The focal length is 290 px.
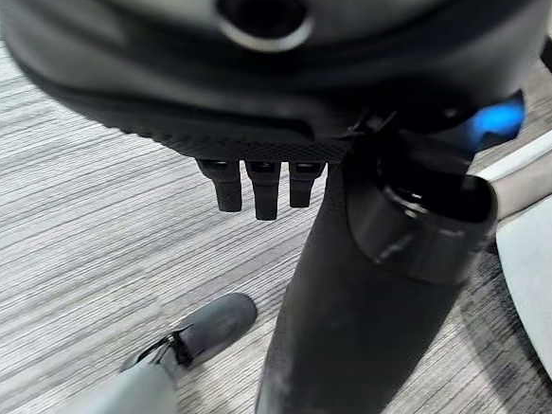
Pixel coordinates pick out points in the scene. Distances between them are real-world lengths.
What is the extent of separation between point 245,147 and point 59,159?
574 mm

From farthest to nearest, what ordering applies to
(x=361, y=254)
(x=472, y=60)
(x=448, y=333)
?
(x=448, y=333), (x=361, y=254), (x=472, y=60)

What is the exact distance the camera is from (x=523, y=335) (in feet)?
1.454

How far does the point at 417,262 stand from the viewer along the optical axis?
0.070 meters

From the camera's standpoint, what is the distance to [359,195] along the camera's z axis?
0.249 feet

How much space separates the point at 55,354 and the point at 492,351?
67.5 cm

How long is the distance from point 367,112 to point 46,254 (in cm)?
56.9

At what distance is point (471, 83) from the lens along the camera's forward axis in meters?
0.053

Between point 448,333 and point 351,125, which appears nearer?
point 351,125

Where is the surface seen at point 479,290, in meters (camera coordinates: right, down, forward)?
(0.348, 0.143, 0.462)

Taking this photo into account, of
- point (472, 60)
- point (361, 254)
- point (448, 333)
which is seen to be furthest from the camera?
point (448, 333)

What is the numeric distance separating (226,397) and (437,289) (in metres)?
0.453

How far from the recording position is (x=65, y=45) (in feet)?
0.181

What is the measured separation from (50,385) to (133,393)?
1.002 feet

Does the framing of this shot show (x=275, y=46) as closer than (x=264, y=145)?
Yes

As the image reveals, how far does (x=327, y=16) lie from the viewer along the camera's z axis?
4.4 cm

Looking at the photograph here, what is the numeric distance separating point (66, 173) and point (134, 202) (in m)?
0.124

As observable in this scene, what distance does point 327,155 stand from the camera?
0.271ft

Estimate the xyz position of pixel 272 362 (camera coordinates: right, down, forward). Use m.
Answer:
(-0.001, 0.066, 0.120)

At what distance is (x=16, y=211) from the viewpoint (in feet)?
1.627

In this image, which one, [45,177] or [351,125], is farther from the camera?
[45,177]

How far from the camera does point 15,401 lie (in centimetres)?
41.5

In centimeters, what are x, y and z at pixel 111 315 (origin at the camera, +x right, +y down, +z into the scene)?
(-24.7, 16.5, 45.3)
